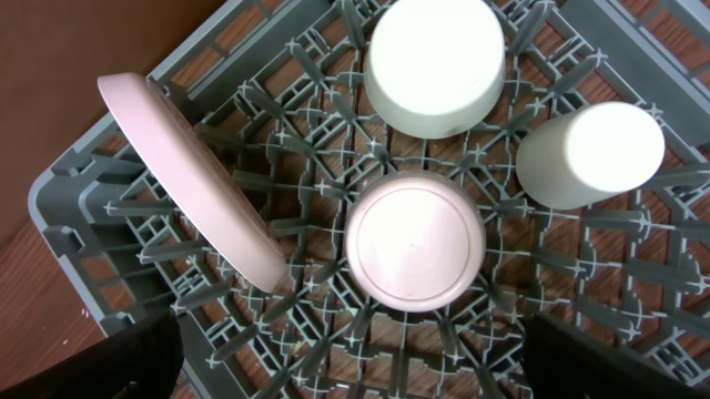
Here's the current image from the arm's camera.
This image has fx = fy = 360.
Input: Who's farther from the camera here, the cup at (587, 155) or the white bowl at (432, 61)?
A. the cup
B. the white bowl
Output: B.
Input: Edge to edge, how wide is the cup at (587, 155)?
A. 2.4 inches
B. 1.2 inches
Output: A.
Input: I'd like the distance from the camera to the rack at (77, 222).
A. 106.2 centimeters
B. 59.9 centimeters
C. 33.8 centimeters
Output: C.
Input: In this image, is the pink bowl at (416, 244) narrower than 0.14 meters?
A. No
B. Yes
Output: B.
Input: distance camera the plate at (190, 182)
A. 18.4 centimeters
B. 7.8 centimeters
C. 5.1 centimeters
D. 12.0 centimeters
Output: A.
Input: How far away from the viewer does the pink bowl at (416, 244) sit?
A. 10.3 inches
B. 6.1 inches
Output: A.
